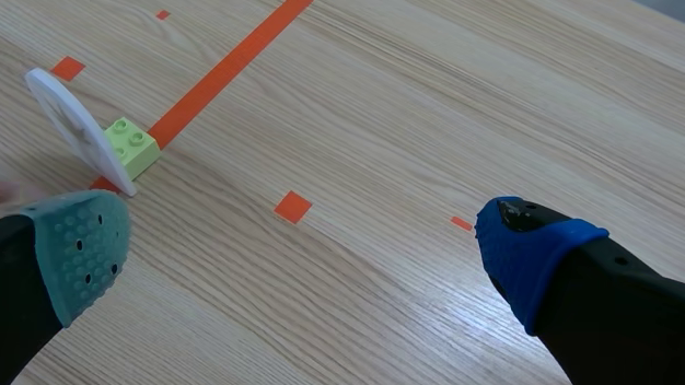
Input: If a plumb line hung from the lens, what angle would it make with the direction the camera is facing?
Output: ~27°
